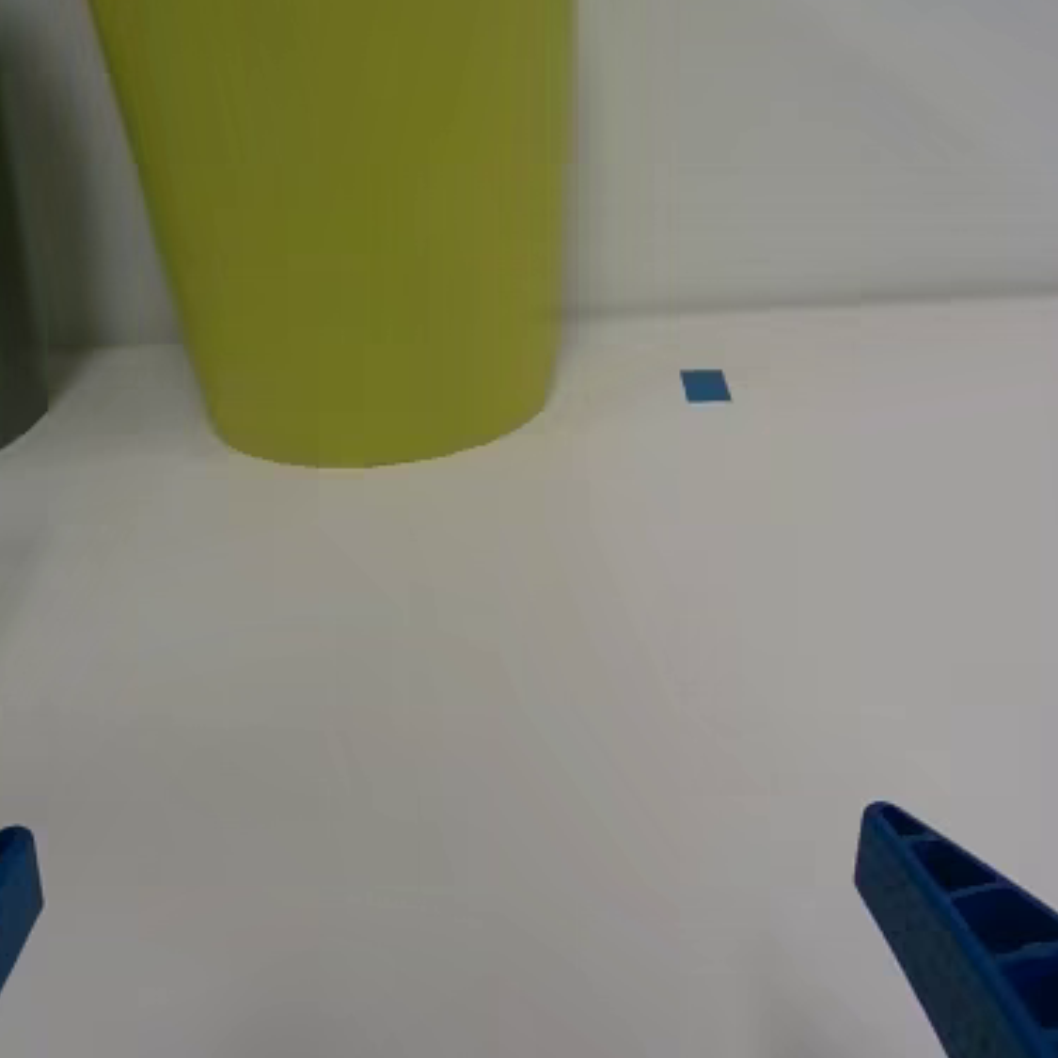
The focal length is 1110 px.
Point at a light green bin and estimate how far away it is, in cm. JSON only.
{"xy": [342, 83], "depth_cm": 36.5}
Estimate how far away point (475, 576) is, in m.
0.36
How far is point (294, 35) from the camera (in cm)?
35.5
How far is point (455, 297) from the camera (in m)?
0.42
